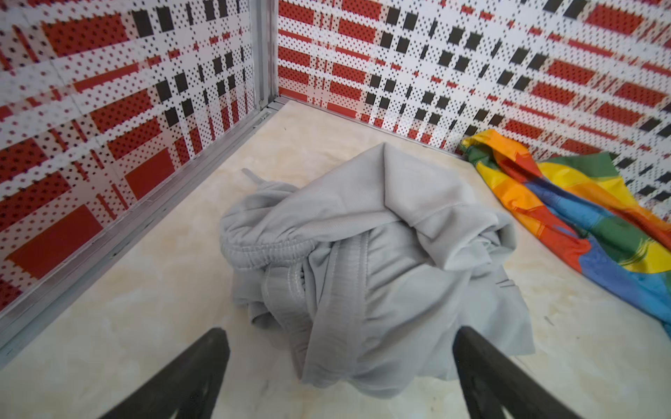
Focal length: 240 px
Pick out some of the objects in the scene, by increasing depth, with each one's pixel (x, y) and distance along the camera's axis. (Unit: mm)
1. gray cloth garment: [370, 270], 183 mm
2. rainbow striped cloth: [580, 207], 373 mm

